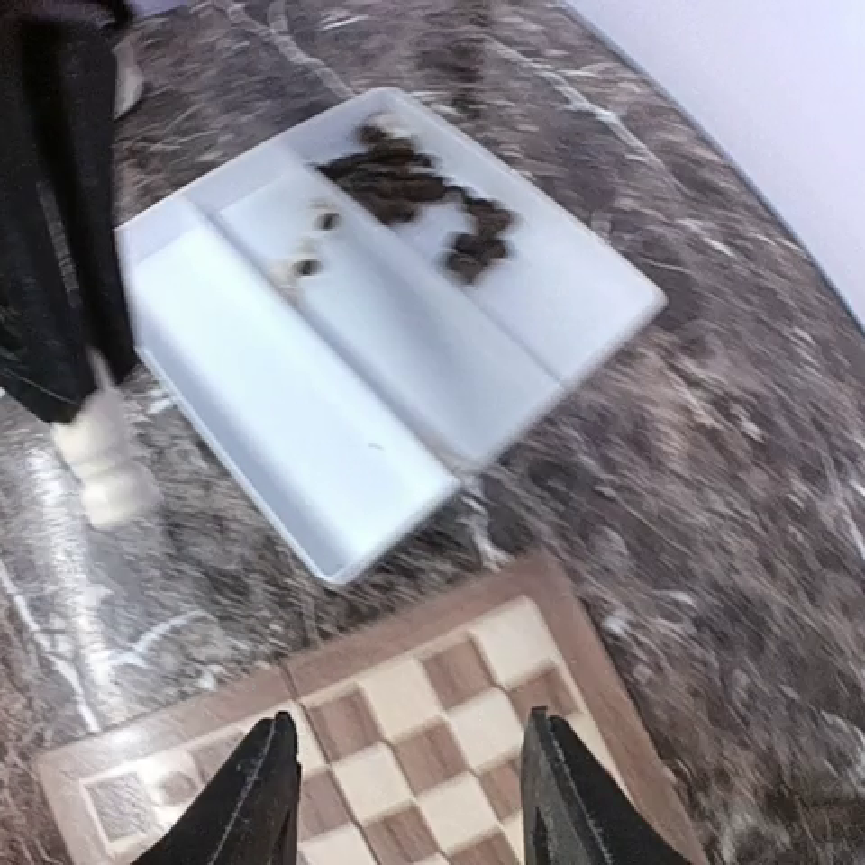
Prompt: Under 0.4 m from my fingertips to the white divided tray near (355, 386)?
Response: yep

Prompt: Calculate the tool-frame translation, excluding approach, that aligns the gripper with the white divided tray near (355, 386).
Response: 0.032 m left / 0.040 m down

